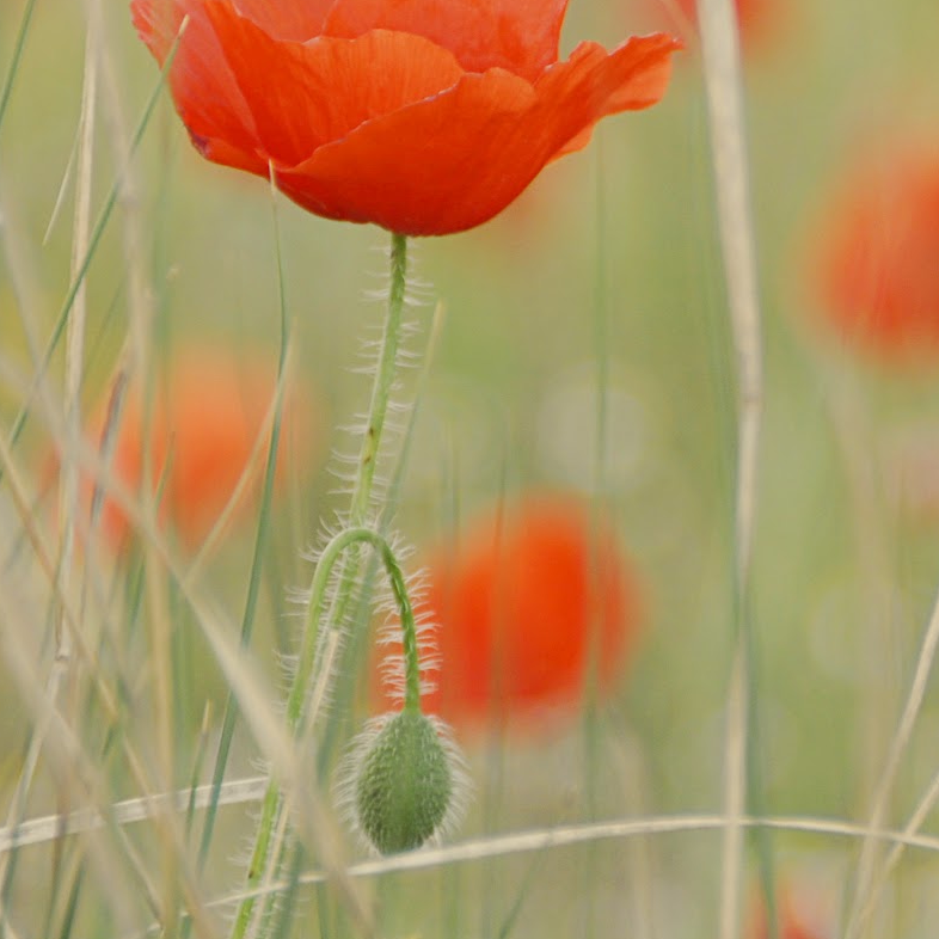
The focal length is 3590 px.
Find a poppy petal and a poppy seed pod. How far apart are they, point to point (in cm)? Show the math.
Poppy petal: pixel (474, 143), depth ≈ 46.6 cm
Poppy seed pod: pixel (405, 781), depth ≈ 47.8 cm
Offset in the image plane ≈ 8.5 cm
Depth offset = 47.8 - 46.6 = 1.2 cm
Straight-line distance = √(offset in the image plane² + depth offset²) = √(8.5² + 1.2²) = 8.6 cm
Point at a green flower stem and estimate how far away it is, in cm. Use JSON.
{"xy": [327, 568], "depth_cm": 44.9}
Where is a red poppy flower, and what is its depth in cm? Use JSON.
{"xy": [396, 77], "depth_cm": 47.9}
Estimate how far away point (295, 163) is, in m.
0.479
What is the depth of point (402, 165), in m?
0.464
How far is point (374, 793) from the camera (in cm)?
47.9
